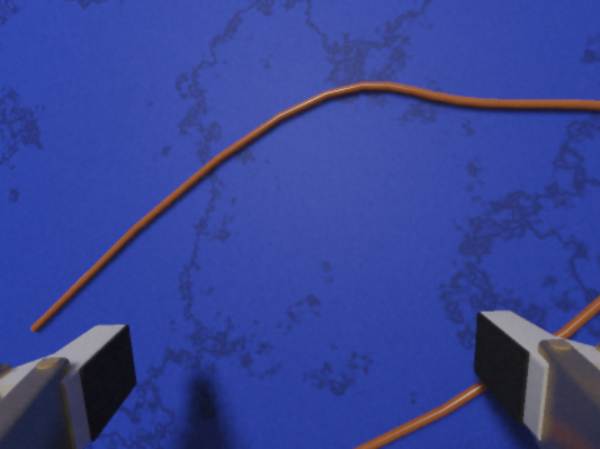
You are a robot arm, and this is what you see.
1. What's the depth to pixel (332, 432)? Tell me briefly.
Roughly 14.2 centimetres.
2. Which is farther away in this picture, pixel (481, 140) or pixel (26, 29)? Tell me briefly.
Probably pixel (26, 29).
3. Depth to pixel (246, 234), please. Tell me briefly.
Roughly 16.1 centimetres from the viewpoint.
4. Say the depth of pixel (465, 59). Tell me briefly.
Somewhere near 15.2 centimetres.
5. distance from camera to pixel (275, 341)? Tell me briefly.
Its depth is about 15.2 centimetres.
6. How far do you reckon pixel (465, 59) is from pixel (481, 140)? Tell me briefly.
roughly 3.3 centimetres
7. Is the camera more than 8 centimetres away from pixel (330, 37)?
yes
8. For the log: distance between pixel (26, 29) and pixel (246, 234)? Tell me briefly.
Around 16.6 centimetres, point to point.
